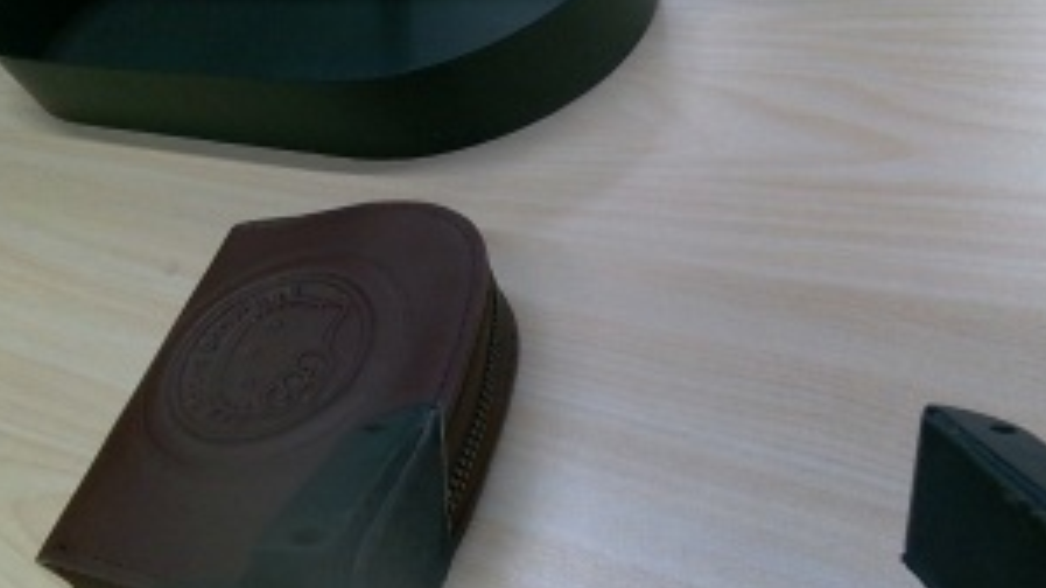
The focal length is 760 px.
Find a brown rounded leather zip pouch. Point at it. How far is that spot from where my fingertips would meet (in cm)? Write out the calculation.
Where the fingertips would meet: at (671, 449), depth ≈ 11.2 cm
Brown rounded leather zip pouch: at (341, 327), depth ≈ 17.1 cm
Forward = object depth − fingertip depth = 17.1 − 11.2 = 5.9 cm
Right of the fingertips ≈ -7.0 cm
Down from the fingertips ≈ -2.4 cm
Total distance = √(forward² + right² + down²) = √(5.9² + (-7.0)² + (-2.4)²) = 9.5 cm
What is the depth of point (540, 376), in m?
0.186
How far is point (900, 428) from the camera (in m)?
0.160
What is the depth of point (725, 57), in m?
0.241
